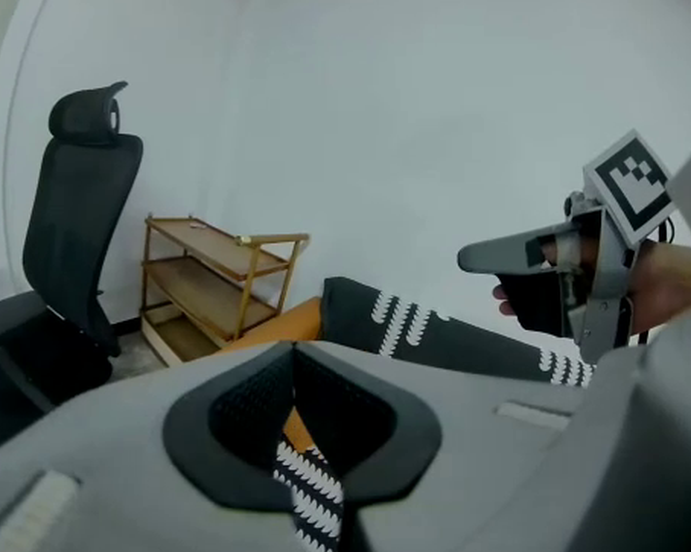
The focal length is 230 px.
How much more distant from the viewpoint is point <200, 164> than point <461, 342>? Roughly is fine. Answer in a sentence. I'd say 6 inches.
Point <320, 146> — depth? Roughly is fine. Tell me briefly. Close to 30 inches.
Find the real distance, not the image one, between point <461, 342> and point <200, 164>. Roughly is fine. Tell me briefly. Best guess: 50 inches.
Quick one: depth of point <326, 234>? Roughly is fine. Tell me briefly. 33 inches.
How far does point <417, 282> lie from the point of view of this shot? Roughly is fine. Tell me briefly. Close to 30 inches.
Tell me the distance from the viewpoint to point <414, 196>. Roughly is fine. Answer in a sentence. It's roughly 28 inches from the lens.
